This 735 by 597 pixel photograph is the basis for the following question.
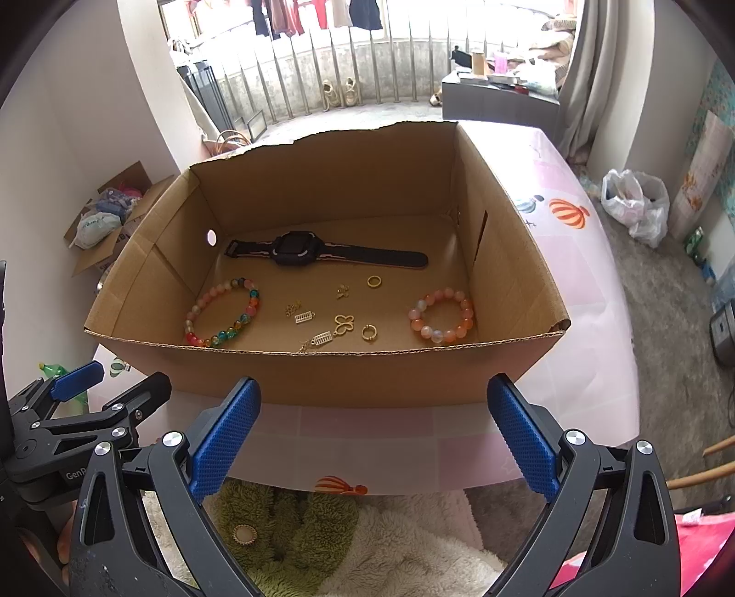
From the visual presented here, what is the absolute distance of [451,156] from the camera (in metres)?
0.21

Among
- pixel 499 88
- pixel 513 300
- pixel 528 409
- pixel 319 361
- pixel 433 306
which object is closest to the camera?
pixel 528 409

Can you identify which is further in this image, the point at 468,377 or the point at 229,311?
the point at 229,311

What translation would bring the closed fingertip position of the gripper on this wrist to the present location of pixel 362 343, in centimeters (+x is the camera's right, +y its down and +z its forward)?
(-1.1, -0.8, 5.9)

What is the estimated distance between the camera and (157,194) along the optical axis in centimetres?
75.5

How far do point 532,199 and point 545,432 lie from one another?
0.27 meters

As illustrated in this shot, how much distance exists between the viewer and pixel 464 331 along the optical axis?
18.3 cm

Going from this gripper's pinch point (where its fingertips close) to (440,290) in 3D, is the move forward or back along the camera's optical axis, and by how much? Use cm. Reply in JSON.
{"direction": "forward", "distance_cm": 7.4}

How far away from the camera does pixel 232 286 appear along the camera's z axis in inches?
8.97

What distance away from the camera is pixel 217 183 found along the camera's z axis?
22.7 centimetres

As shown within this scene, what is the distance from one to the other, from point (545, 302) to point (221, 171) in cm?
27.4

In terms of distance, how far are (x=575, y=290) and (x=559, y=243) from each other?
56mm

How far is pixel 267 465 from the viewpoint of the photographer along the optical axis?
0.14m

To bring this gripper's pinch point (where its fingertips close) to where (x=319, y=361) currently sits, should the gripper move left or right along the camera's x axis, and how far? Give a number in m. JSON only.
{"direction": "left", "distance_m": 0.023}

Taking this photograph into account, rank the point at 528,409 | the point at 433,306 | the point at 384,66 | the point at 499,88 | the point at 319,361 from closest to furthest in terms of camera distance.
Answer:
the point at 528,409 → the point at 319,361 → the point at 433,306 → the point at 499,88 → the point at 384,66

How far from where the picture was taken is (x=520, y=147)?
0.34m

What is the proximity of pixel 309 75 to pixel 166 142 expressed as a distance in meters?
1.32

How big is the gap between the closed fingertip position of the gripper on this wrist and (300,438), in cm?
6.6

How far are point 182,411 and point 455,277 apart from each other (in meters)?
0.23

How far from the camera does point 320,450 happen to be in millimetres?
142

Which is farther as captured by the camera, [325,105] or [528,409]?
[325,105]

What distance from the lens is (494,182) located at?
0.14 meters

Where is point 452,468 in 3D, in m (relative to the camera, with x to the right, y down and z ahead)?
(0.041, 0.090, 0.129)

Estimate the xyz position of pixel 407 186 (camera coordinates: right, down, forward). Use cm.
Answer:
(2.7, -10.0, 23.1)

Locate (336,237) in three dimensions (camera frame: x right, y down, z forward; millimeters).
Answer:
(-36, -56, 242)

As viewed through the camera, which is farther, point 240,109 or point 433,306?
point 240,109

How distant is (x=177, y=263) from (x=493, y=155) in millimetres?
391
